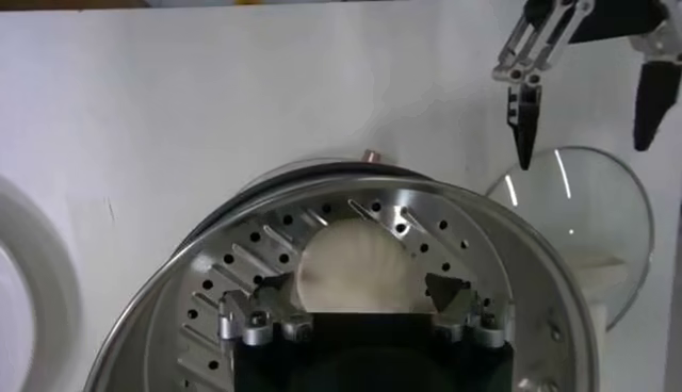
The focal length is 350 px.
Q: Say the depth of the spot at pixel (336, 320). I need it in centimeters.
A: Around 15 centimeters.
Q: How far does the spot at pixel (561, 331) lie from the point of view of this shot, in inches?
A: Around 9 inches.
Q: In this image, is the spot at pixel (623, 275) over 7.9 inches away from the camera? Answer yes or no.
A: Yes.
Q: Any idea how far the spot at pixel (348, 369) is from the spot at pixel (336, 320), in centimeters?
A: Around 3 centimeters.
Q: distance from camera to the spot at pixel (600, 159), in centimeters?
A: Around 45 centimeters.
